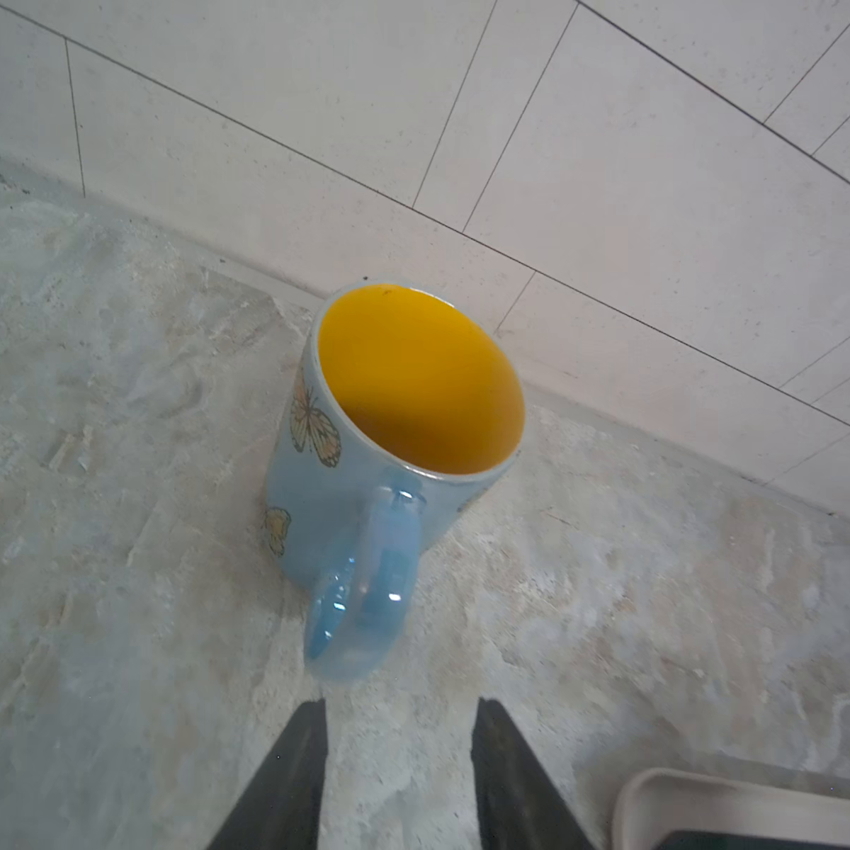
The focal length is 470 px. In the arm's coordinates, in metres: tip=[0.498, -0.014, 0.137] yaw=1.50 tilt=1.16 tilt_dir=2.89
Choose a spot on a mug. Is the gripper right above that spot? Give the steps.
Mug: at (369, 450)
Going straight down, the gripper lands at: (275, 787)
Gap right in the image ≈ -0.006 m, ignoring height (the point only appears right of the landing spot because of the viewpoint)
Gap up in the image ≈ 0.070 m
Image right, in the arm's axes = (cos(yaw), sin(yaw)) = (cos(1.50), sin(1.50)) = (0.071, 0.997)
Image up, in the arm's axes = (-sin(yaw), cos(yaw)) = (-0.997, 0.071)
Move = gap right · image right + gap up · image up = -0.006 · (0.071, 0.997) + 0.070 · (-0.997, 0.071) = (-0.070, -0.001) m
Target = tip + move = (0.498, -0.014) + (-0.070, -0.001) = (0.428, -0.015) m
Length of the move = √((-0.070)² + (-0.001)²) = 0.070 m
Lined up (within 0.02 m)? 0.070 ≥ 0.02, so no
